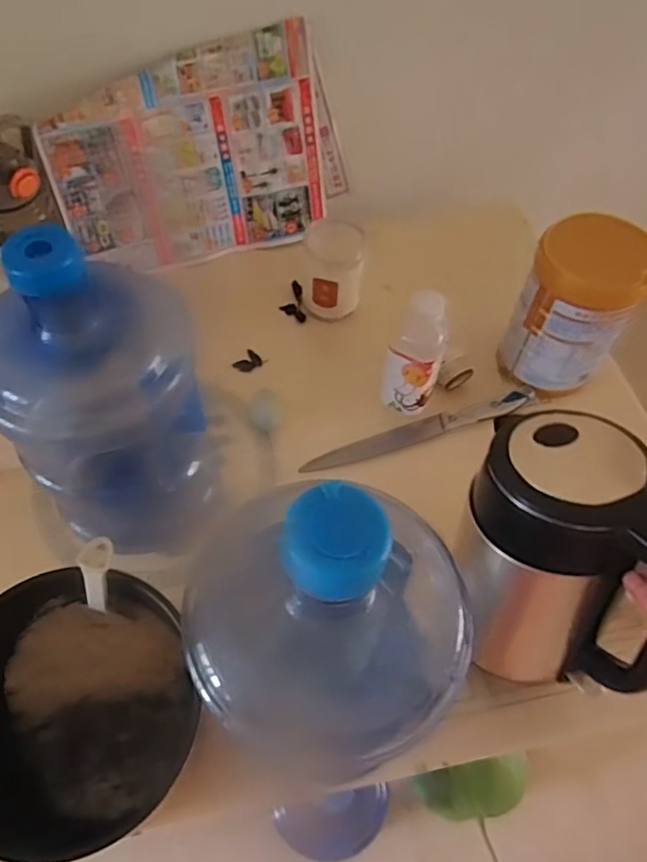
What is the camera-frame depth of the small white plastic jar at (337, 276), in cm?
86.2
